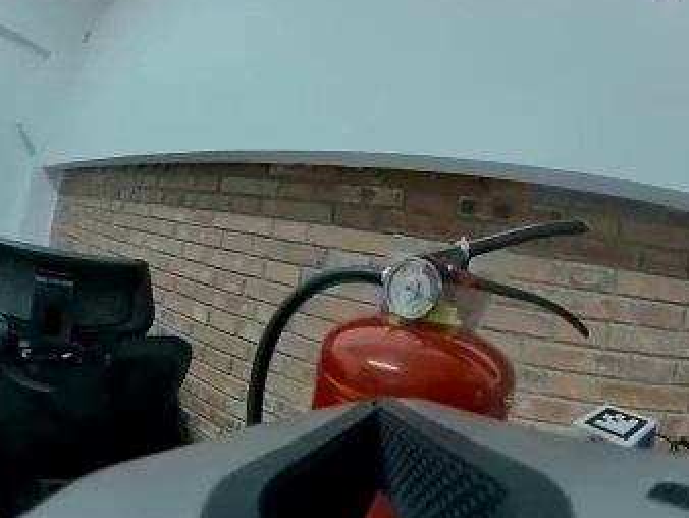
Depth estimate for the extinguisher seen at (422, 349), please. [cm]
16.2 centimetres.
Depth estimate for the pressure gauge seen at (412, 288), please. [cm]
18.0 centimetres.
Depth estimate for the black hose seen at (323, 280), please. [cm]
23.7 centimetres.
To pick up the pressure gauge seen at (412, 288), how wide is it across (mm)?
33 millimetres.
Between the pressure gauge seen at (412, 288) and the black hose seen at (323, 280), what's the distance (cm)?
8.4 centimetres.
